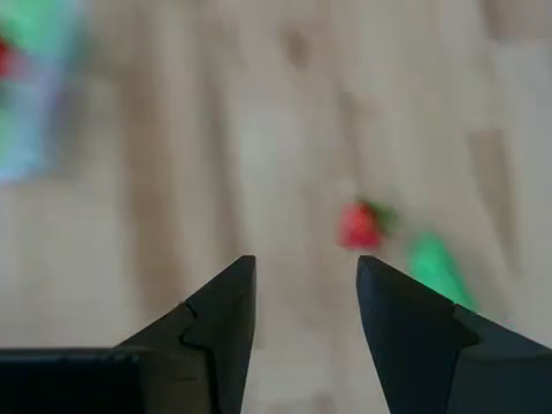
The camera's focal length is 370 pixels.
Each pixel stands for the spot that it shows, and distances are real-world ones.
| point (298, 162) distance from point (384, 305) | 0.213 m |
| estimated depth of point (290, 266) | 0.277 m |
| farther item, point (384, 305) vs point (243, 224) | point (243, 224) |
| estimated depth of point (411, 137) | 0.292 m |
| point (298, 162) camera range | 0.290 m |
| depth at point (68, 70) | 0.303 m |
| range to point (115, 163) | 0.290 m |
